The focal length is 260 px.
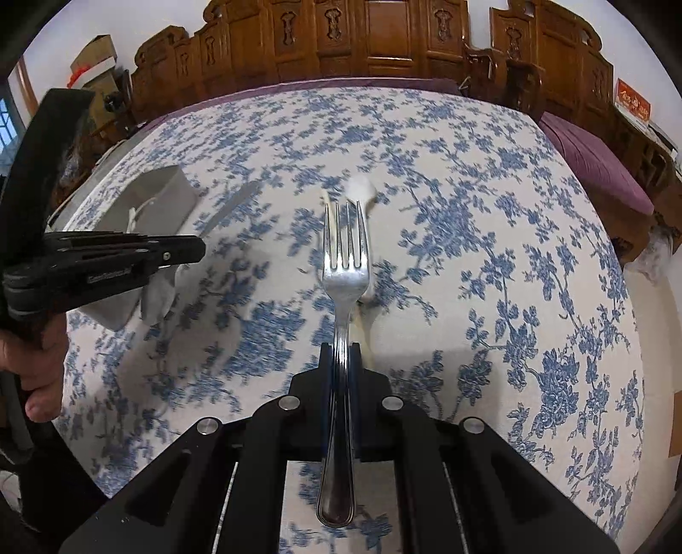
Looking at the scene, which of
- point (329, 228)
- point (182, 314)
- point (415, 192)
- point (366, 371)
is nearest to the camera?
point (366, 371)

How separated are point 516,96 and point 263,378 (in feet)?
3.096

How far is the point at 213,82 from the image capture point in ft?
3.260

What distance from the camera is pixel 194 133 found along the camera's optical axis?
17.92 inches

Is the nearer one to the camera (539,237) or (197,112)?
(539,237)

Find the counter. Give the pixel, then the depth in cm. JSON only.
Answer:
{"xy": [512, 222], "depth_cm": 22.2}

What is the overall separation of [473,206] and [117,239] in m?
0.315

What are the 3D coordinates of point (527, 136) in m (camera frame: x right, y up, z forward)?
(0.346, 0.277, 0.328)

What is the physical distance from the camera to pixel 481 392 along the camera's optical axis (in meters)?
0.148

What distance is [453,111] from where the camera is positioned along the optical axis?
376mm

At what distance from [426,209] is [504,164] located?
0.171m

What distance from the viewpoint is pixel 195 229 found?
0.263 m

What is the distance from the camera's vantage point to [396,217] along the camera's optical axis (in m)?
0.236

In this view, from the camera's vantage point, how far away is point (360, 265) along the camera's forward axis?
147 millimetres

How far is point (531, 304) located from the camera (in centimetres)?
17.5

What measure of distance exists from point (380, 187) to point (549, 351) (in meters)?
0.225

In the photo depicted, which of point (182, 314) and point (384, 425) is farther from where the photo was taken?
point (182, 314)

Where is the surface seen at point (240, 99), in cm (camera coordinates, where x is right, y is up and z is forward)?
(-45.2, 85.9, 90.5)

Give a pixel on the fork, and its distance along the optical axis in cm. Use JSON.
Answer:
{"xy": [344, 273], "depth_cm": 14.5}
